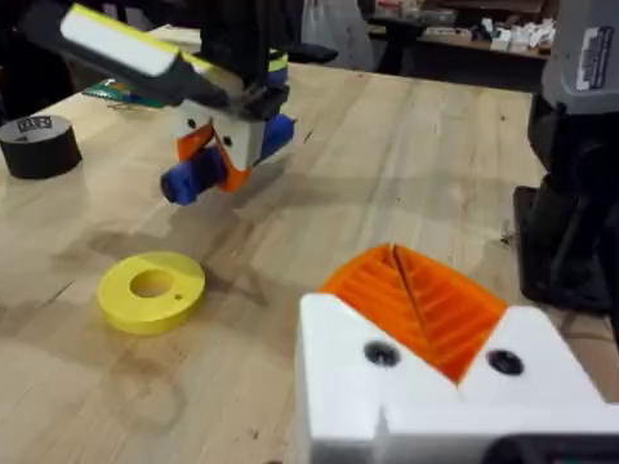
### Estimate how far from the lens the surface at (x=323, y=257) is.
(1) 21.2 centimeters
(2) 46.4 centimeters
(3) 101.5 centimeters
(2) 46.4 centimeters

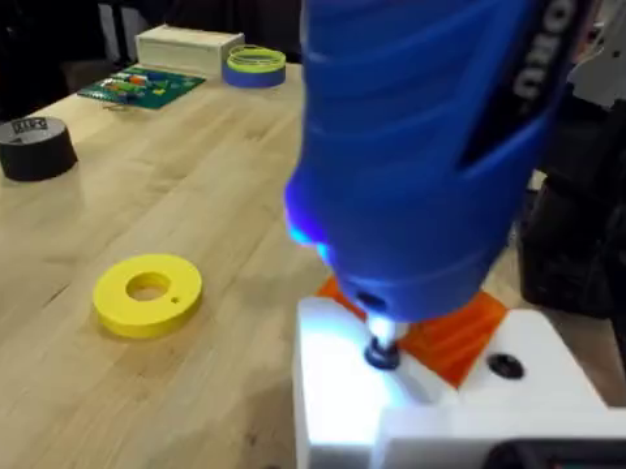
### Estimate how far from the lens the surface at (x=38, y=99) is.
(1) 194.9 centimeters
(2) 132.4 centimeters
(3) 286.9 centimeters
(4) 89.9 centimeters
(1) 194.9 centimeters

